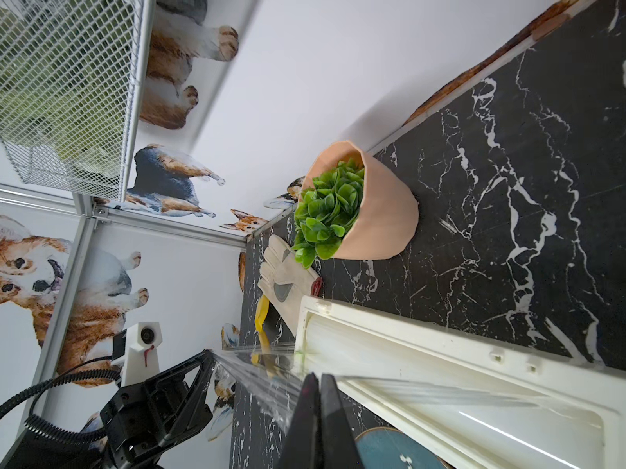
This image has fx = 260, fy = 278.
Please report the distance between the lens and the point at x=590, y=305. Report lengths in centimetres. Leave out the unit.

20.5

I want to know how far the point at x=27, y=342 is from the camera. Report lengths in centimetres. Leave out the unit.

60.0

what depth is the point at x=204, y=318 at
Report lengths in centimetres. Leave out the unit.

81.5

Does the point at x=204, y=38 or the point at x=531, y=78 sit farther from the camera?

point at x=204, y=38

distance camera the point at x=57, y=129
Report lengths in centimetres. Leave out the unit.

27.2

